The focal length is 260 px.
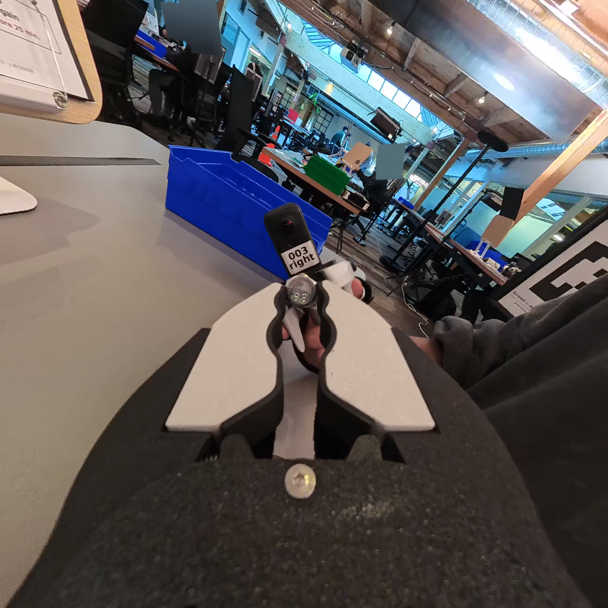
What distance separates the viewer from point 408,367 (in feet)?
0.26

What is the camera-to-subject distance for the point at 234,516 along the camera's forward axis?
4.4 cm

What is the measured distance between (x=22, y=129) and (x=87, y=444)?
1.786ft

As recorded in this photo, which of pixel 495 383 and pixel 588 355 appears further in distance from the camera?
pixel 495 383

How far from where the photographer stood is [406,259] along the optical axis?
457.0 cm

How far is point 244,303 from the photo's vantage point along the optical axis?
108 mm

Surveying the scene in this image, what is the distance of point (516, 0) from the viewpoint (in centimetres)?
243.2

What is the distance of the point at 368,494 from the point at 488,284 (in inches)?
96.68

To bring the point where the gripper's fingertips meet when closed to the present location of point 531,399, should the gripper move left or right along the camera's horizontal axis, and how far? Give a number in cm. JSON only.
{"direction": "right", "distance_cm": 25.2}

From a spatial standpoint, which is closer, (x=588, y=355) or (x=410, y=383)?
(x=410, y=383)

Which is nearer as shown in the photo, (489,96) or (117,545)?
(117,545)

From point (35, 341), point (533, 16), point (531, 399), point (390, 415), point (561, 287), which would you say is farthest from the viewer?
point (533, 16)

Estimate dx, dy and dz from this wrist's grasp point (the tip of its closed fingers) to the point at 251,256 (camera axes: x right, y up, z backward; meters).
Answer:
(-0.096, 0.077, -0.325)

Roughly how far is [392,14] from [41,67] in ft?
14.86

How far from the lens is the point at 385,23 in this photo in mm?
4556

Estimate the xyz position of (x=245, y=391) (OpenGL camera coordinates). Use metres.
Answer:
(-0.016, -0.024, -0.071)

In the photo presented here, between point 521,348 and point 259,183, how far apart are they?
1.918 feet

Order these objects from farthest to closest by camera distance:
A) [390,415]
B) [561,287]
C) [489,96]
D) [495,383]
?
[489,96]
[561,287]
[495,383]
[390,415]

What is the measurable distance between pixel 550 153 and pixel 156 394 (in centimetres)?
624.5

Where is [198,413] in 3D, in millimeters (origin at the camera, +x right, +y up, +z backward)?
(-27, -28, -65)

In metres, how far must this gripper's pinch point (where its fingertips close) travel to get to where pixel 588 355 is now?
0.35

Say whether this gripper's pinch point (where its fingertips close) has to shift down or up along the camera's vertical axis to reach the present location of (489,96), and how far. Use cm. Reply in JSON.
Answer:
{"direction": "up", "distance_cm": 385.4}

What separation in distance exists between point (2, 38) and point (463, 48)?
4.58m

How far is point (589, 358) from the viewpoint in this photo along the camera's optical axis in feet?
0.92

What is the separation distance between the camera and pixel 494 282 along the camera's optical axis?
6.594 feet

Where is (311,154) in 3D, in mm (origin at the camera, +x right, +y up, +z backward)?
(74, 1483, -2529)

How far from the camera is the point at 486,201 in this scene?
8.125 ft
